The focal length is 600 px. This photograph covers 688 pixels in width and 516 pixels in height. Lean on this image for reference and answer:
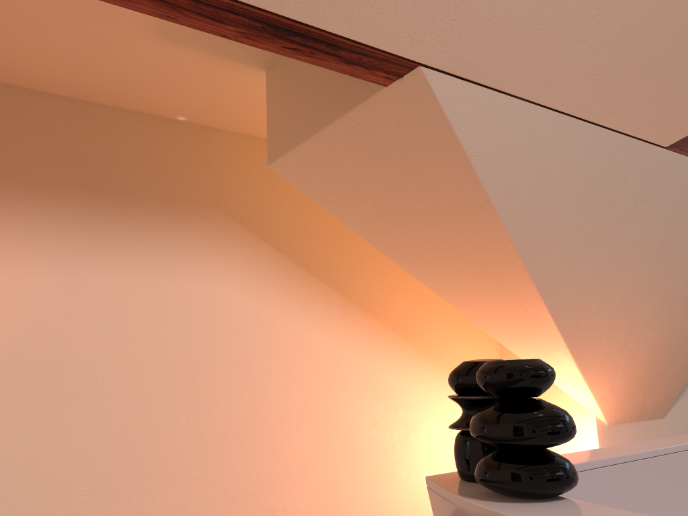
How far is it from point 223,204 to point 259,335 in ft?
1.90

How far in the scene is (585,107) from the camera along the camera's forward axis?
172 centimetres

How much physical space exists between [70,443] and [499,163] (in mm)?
1696

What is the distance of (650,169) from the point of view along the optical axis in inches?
79.5

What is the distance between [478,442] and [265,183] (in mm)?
1906

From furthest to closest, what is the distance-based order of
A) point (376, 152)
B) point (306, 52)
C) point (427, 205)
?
point (427, 205) > point (376, 152) > point (306, 52)

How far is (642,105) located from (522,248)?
55 cm

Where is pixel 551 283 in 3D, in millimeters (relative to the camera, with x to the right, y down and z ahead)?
(723, 5, 2070)

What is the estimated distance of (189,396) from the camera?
2320mm

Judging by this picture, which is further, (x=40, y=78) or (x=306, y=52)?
(x=40, y=78)

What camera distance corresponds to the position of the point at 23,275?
2062 mm

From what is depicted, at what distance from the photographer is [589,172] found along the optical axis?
1879 mm

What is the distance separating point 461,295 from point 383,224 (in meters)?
0.47

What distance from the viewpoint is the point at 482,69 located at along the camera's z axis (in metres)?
1.49

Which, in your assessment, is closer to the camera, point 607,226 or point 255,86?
point 607,226

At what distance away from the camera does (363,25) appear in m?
1.29

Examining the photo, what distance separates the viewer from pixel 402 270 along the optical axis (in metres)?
3.03

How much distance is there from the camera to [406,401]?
2.91 metres

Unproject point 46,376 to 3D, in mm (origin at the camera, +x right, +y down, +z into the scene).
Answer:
(-1026, 326, 2050)

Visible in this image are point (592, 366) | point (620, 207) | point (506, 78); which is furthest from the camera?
point (592, 366)

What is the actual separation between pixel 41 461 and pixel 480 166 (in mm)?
1715

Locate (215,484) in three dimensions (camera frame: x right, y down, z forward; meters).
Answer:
(-0.50, 0.79, 2.33)

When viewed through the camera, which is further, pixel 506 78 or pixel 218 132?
pixel 218 132
